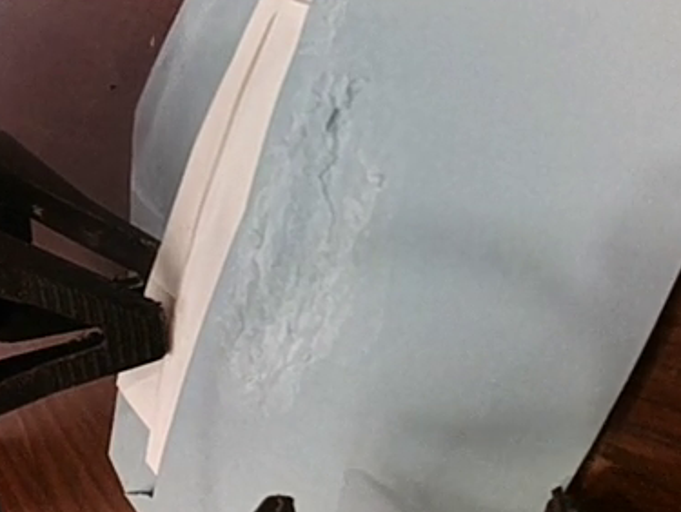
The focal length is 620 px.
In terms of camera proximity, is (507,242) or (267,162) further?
(267,162)

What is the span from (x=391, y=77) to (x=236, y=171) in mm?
46

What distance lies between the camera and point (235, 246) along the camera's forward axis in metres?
0.141

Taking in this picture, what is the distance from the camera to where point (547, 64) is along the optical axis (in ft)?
0.310

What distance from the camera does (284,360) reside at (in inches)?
5.12

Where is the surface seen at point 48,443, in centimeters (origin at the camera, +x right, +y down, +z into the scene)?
(-13.7, 8.8, 25.7)

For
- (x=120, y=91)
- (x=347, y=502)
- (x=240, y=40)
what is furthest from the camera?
(x=120, y=91)

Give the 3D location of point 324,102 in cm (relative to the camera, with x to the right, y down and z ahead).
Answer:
(-0.4, -3.2, 12.6)

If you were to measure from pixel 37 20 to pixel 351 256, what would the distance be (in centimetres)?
30.7

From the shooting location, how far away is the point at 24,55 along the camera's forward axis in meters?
0.329

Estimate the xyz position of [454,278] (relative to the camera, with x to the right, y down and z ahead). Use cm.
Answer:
(1.9, 0.4, 10.4)

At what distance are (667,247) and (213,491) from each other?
121mm

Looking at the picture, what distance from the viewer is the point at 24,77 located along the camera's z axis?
32.2 centimetres

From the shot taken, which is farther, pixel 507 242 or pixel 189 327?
pixel 189 327

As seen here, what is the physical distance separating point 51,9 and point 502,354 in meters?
0.317

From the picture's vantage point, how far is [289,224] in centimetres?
13.0

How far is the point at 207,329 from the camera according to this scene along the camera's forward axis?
5.86 inches

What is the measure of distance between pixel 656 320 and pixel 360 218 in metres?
0.058

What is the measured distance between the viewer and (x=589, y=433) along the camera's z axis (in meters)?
0.090

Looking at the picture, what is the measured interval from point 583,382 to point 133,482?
0.495ft

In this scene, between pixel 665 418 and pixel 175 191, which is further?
pixel 175 191

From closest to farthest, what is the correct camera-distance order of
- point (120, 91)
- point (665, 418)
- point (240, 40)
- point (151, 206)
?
point (665, 418)
point (240, 40)
point (151, 206)
point (120, 91)

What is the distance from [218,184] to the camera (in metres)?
0.148
